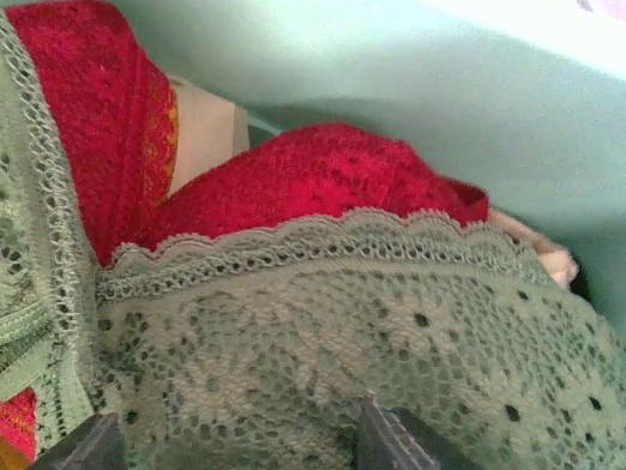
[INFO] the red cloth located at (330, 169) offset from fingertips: 1.9 cm to the right / 3.7 cm up / 5.4 cm forward.
